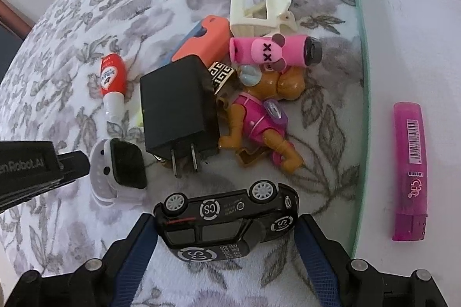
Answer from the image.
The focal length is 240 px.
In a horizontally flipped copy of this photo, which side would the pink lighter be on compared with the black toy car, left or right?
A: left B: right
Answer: A
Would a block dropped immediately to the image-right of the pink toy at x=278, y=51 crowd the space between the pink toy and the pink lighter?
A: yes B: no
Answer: A
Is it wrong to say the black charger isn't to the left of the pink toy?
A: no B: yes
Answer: B
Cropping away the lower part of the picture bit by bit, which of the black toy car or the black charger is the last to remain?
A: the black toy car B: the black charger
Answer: B
